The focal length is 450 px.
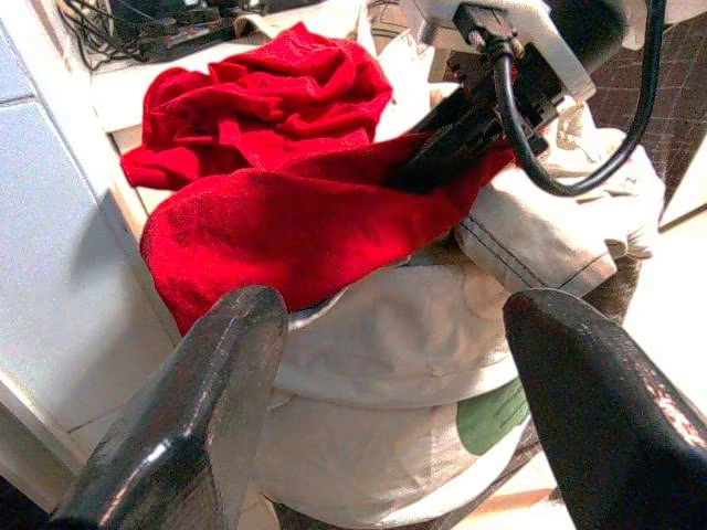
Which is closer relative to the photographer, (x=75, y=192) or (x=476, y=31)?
(x=476, y=31)

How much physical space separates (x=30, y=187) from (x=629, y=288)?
0.58 metres

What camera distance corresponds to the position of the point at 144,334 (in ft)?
1.38

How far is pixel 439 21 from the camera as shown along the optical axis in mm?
194

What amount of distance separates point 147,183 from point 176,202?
8.0cm

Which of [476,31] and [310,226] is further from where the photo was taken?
[310,226]

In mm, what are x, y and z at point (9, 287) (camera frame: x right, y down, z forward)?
(-260, 14, 335)

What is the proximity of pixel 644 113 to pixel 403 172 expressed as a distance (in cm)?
11.5

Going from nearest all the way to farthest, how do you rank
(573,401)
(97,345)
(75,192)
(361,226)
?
(573,401), (361,226), (75,192), (97,345)

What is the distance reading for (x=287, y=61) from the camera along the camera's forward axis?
14.45 inches

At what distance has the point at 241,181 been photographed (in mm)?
251

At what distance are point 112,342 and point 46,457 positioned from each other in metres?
0.15

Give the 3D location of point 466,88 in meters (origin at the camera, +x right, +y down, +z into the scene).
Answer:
(0.057, -0.092, 0.230)

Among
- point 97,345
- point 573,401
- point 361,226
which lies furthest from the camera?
point 97,345

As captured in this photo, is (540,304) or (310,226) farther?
(310,226)

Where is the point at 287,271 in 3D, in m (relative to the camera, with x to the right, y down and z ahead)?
(-0.038, 0.002, 0.249)

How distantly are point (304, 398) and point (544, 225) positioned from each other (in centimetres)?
22.4

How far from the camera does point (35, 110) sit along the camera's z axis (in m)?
0.29

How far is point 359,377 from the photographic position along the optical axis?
1.132 feet

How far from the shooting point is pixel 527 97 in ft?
0.70

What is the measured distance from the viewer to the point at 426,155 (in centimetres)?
24.0

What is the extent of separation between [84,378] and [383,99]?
14.18 inches

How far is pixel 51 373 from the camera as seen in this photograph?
0.39 meters
